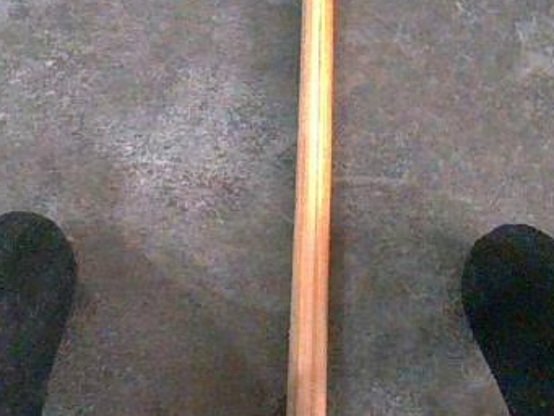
**What depth does the camera see the spot at (395, 398) at? Measure in centimetres. Leave out the unit.**
10.4

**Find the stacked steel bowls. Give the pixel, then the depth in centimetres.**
no stacked steel bowls visible

**how far the chopstick @ (311, 135) from the spot at (148, 177)
Measure in centimetres. Leave out the unit.**
2.9

**the depth at the spot at (361, 275)? Measure in centimetres. Leave out the unit.**
11.1

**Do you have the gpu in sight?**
no

